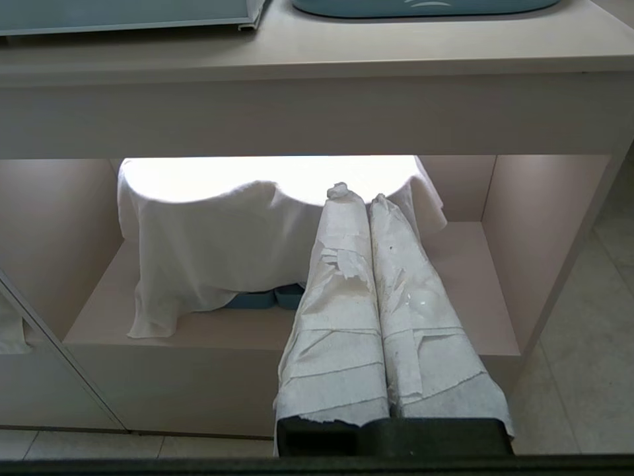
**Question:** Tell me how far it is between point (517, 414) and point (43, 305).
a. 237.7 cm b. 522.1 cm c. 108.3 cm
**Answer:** c. 108.3 cm

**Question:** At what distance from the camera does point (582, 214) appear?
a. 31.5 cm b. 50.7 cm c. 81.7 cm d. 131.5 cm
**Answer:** b. 50.7 cm

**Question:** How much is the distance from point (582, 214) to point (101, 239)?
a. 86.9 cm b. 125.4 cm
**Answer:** a. 86.9 cm

